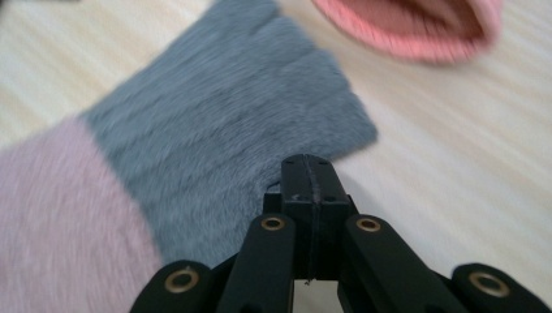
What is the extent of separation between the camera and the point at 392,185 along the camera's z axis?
12.0 centimetres

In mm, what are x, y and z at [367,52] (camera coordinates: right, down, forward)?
(46, -51, 139)

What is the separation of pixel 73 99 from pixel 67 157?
0.027 m

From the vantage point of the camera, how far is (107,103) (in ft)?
0.417

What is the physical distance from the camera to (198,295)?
0.052m

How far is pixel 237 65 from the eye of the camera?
0.389 ft

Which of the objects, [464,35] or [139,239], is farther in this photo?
[464,35]

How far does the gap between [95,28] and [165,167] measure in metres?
0.093

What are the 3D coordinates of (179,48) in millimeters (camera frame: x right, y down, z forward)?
(-46, -52, 136)

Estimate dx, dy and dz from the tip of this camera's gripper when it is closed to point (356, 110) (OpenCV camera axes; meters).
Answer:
(0.025, -0.028, 0.005)

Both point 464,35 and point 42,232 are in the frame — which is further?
point 464,35

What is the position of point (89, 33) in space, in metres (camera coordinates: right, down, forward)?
(-0.091, -0.061, 0.137)

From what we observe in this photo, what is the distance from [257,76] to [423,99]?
0.079 meters

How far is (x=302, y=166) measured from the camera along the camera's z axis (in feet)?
0.305

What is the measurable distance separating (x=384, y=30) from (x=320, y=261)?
0.376ft

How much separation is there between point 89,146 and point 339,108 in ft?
0.346

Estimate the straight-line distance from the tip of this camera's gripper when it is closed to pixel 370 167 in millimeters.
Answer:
34

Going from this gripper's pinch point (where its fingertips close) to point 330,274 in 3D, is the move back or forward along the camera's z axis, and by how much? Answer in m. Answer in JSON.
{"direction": "back", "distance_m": 0.036}

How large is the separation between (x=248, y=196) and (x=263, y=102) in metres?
0.037

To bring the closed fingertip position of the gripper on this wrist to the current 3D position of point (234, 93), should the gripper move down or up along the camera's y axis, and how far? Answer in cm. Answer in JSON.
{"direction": "up", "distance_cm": 3.3}

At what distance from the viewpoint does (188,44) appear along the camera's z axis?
134 millimetres

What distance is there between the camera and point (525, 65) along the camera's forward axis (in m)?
0.137

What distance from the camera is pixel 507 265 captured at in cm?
11.2

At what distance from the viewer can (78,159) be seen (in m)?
0.119
